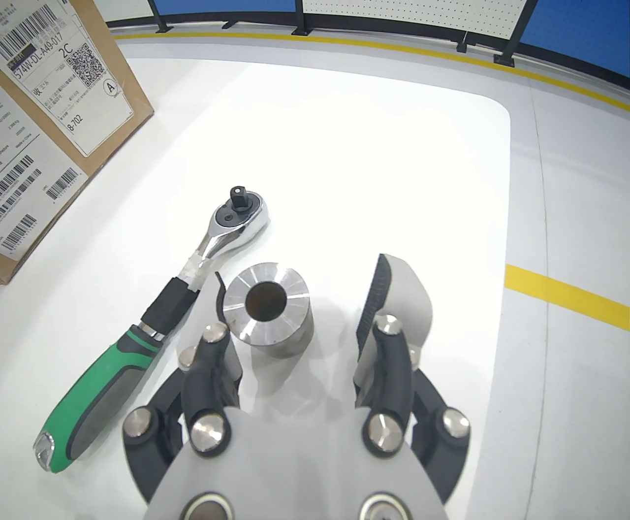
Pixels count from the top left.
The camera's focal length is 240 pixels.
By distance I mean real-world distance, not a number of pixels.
distance from the spot at pixel (x=131, y=157) to the spot at pixel (x=492, y=146):
34.6 centimeters
the spot at pixel (x=403, y=65) depth:
145.9 centimeters
the spot at pixel (x=131, y=157) range from camera:
23.6 centimeters
